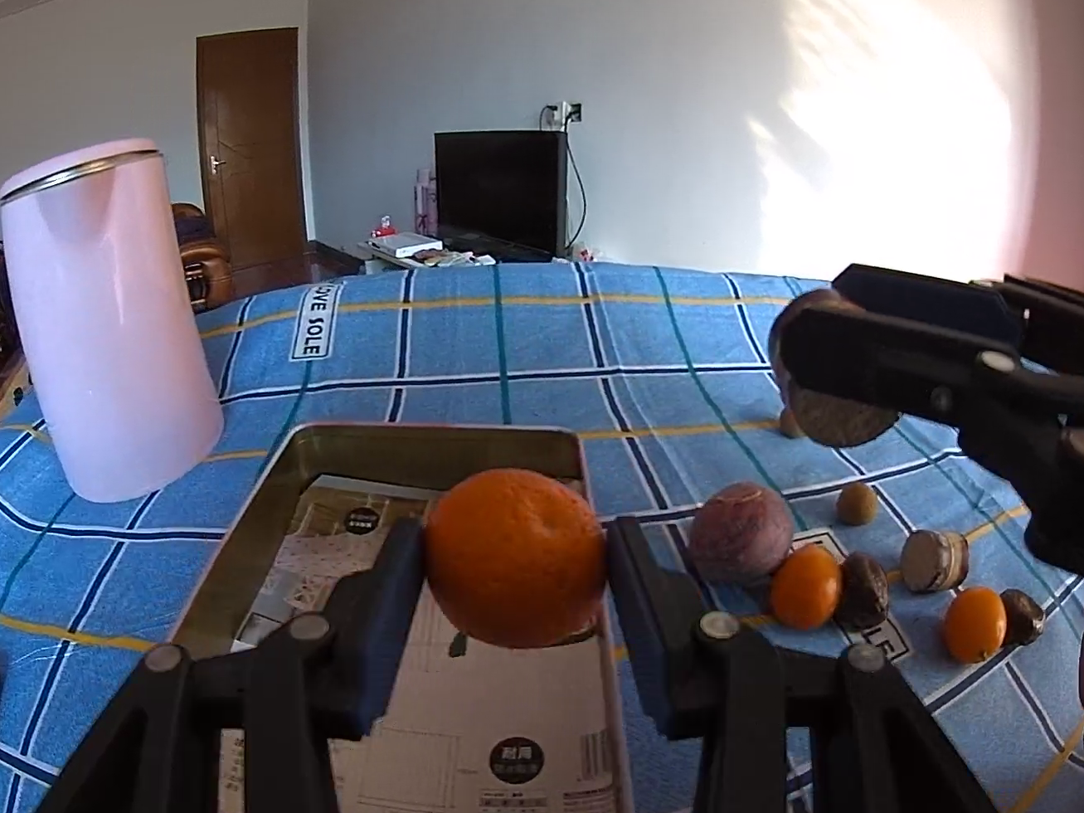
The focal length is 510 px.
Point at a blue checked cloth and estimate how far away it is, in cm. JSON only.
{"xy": [660, 375], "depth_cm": 39.2}
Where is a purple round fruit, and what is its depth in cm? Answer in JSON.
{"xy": [743, 524], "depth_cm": 19.4}
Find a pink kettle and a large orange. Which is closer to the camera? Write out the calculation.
Pink kettle: pixel (121, 378), depth ≈ 23.4 cm
Large orange: pixel (517, 566), depth ≈ 10.4 cm
Comparison: 10.4 < 23.4
Closer to the camera: large orange
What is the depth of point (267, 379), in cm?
37.3
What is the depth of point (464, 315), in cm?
41.5
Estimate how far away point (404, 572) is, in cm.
9.8
